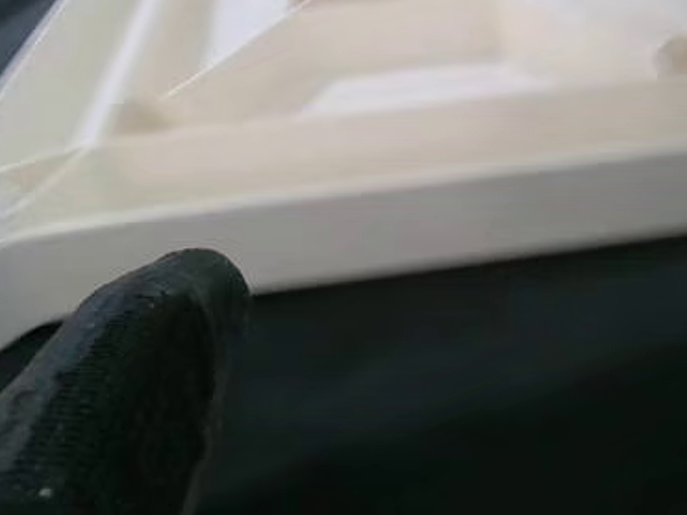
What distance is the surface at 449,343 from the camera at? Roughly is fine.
223 millimeters.
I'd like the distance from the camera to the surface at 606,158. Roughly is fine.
219 millimeters.
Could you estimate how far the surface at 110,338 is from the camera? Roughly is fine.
76 millimeters.
